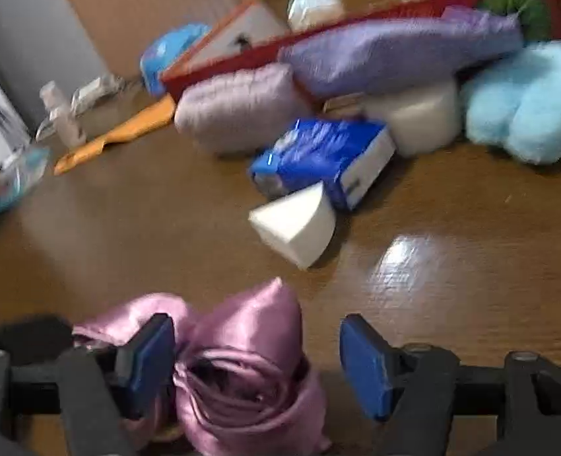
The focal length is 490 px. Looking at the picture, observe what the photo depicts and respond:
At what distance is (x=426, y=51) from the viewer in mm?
243

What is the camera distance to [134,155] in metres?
0.497

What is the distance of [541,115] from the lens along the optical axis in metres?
0.210

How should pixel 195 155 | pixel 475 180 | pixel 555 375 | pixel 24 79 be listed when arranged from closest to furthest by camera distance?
pixel 555 375 < pixel 475 180 < pixel 195 155 < pixel 24 79

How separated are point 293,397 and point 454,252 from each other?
0.372 ft

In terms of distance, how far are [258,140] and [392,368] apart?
0.285 metres

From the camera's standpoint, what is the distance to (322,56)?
26.2 cm

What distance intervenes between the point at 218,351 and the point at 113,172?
40.1cm

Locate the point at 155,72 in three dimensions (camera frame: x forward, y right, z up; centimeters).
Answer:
(62.7, -16.8, 21.0)

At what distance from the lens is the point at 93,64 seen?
3513mm

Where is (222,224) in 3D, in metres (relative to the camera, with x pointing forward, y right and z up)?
(0.315, -0.037, 0.002)

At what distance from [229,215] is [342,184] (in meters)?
0.094

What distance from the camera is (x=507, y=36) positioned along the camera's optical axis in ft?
0.725

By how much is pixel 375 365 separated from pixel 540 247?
0.131m

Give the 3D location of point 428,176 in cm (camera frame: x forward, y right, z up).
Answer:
(26.0, 8.1, 2.7)

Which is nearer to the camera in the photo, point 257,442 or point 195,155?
point 257,442

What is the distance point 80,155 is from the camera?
59.4cm

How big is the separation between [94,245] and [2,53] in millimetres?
4383

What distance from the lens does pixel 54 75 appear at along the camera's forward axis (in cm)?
371.5

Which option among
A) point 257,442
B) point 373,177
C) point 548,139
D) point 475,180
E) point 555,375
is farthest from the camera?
point 373,177

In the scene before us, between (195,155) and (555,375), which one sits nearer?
(555,375)

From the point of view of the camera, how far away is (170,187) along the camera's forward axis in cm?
39.6

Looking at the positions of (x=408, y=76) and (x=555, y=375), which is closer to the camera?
(x=555, y=375)
